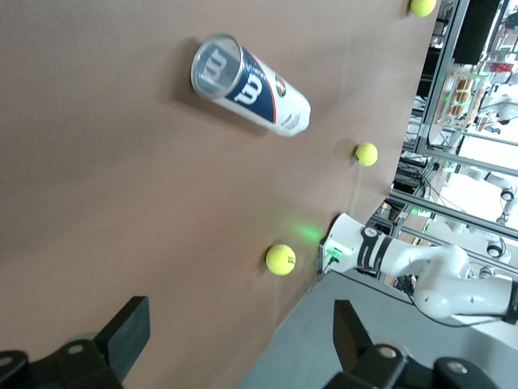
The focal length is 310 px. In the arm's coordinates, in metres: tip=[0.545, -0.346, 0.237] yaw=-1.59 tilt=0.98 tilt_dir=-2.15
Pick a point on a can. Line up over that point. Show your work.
Can: pixel (251, 80)
Spot straight below the gripper: (48, 185)
Gap right in the image: about 0.225 m
Gap up in the image: about 0.063 m
Image right, in the arm's axes = (cos(yaw), sin(yaw)) = (cos(-1.59), sin(-1.59)) = (-0.019, -1.000)
Image up, in the arm's axes = (-sin(yaw), cos(yaw)) = (1.000, -0.019)
Move = gap right * image right + gap up * image up = 0.225 * (-0.019, -1.000) + 0.063 * (1.000, -0.019) = (0.059, -0.226) m
New position = tip + move = (0.545, -0.346) + (0.059, -0.226) = (0.604, -0.572) m
Length of the move = sqrt(0.059^2 + (-0.226)^2) = 0.234 m
Lined up before moving (within 0.02 m)? 0.234 >= 0.02, so no
